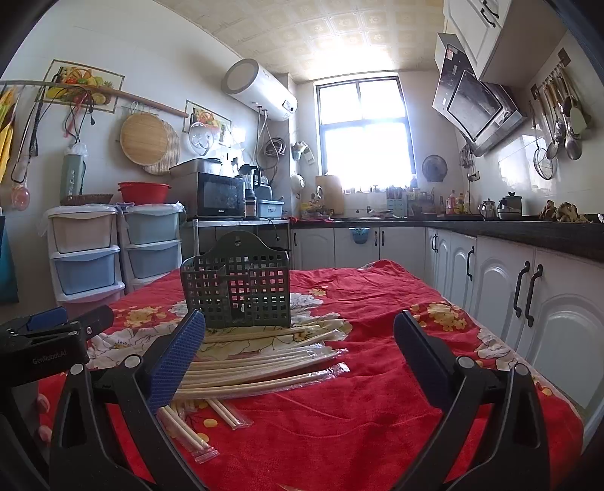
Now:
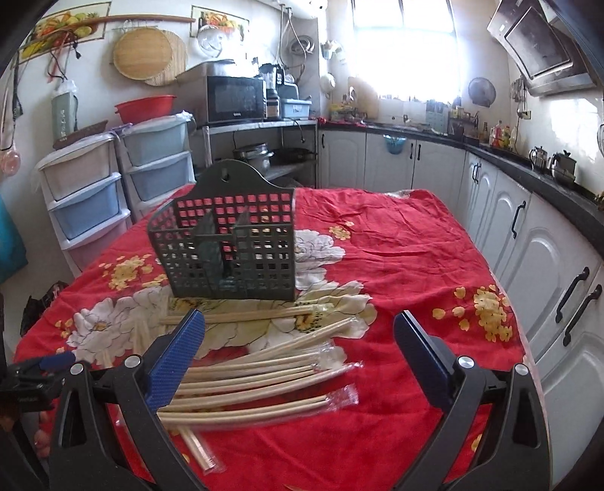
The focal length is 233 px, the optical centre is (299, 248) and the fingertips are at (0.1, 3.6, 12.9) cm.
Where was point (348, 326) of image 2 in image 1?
[333, 335]
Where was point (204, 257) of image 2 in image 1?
[223, 293]
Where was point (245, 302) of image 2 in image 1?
[253, 328]
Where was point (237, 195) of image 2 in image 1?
[245, 256]
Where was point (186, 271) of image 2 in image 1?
[206, 307]
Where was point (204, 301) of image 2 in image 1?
[220, 330]
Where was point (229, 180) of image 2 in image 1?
[240, 244]
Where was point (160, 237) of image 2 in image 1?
[190, 276]
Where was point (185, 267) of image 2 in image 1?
[206, 303]
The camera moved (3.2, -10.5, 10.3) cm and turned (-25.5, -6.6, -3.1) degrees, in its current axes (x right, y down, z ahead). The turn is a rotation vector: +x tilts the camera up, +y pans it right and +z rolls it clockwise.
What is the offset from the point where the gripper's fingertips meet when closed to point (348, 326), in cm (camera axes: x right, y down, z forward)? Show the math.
In image 1: (333, 335)
Lens distortion: small
Without the rotation = (333, 335) rotated by (25.5, 6.6, 3.1) degrees = (357, 230)
Parallax in y = 230 − 326 = -96 px
Pixels from centre = 230 − 248 = -18 px
Depth = (focal length × move down − pixels from centre × move ahead) / parallax = (233 × (-10.5) − (-18) × 10.3) / (-96) = (-2446.5 − (-185.4)) / (-96) = -2261.1 / (-96) = 23.6 cm
Right of the camera ≈ 5.2 cm
Down from the camera ≈ 8.3 cm
From the fingertips = (right, down, depth) − fingertips = (5.2, 8.3, 23.6) − (0.1, 3.6, 12.9) = (5.1, 4.7, 10.7) cm
Would the fingertips close on that exact spot? no
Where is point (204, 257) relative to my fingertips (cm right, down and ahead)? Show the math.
In image 1: (223, 293)
Lens distortion: small
Without the rotation = (223, 293) rotated by (25.5, 6.6, 3.1) degrees = (252, 184)
Parallax in y = 184 − 257 = -73 px
Pixels from centre = 184 − 248 = -64 px
Depth = (focal length × move down − pixels from centre × move ahead) / parallax = (233 × (-10.5) − (-64) × 10.3) / (-73) = (-2446.5 − (-659.2)) / (-73) = -1787.3 / (-73) = 24.5 cm
Right of the camera ≈ -10.7 cm
Down from the camera ≈ 1.0 cm
From the fingertips = (right, down, depth) − fingertips = (-10.7, 1.0, 24.5) − (0.1, 3.6, 12.9) = (-10.8, -2.6, 11.6) cm
Would the fingertips close on that exact spot? no
